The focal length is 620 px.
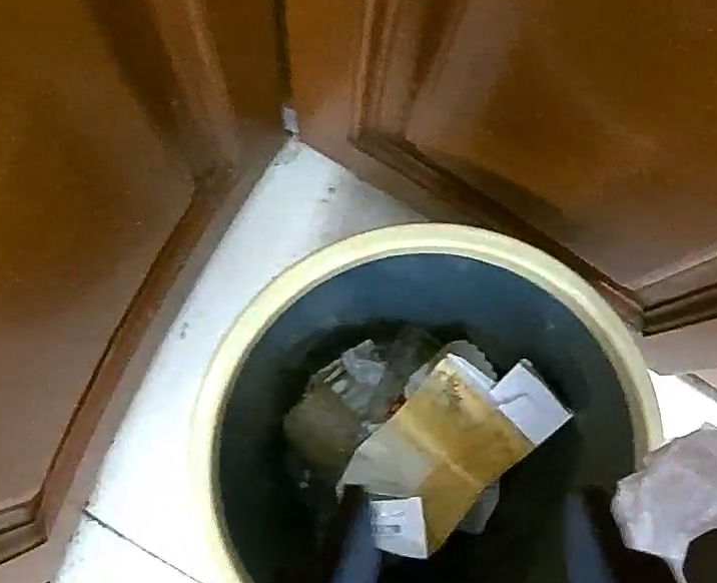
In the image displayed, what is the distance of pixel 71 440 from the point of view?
0.364m

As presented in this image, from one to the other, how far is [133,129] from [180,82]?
0.034 metres

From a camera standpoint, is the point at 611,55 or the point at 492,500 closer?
the point at 611,55

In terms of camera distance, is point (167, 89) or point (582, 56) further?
point (167, 89)

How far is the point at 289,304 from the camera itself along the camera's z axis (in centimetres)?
29.8

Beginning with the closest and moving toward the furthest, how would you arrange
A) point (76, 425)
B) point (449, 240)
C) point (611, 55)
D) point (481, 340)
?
1. point (611, 55)
2. point (449, 240)
3. point (76, 425)
4. point (481, 340)

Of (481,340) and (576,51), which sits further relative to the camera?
(481,340)

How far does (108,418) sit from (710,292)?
413 mm

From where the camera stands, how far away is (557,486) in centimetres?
38.2

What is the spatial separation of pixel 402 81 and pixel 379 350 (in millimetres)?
232

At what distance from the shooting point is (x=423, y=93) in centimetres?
33.5

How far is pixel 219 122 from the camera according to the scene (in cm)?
35.3

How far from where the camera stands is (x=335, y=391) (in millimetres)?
490

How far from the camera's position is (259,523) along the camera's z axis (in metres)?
0.346

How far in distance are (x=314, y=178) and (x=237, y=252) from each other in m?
0.095

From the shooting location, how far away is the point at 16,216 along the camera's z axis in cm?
21.1

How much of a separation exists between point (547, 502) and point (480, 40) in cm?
30.0

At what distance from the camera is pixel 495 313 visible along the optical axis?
1.252 ft

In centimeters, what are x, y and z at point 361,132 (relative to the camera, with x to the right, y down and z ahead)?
(0.0, -11.1, 42.5)

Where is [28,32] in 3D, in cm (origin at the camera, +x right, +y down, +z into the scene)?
(-10.5, -8.1, 16.1)

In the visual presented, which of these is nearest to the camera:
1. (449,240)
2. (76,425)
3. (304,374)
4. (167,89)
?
(167,89)

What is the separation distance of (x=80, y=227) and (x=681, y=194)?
28.6cm

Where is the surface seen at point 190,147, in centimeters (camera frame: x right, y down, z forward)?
(-9.7, -8.2, 33.7)
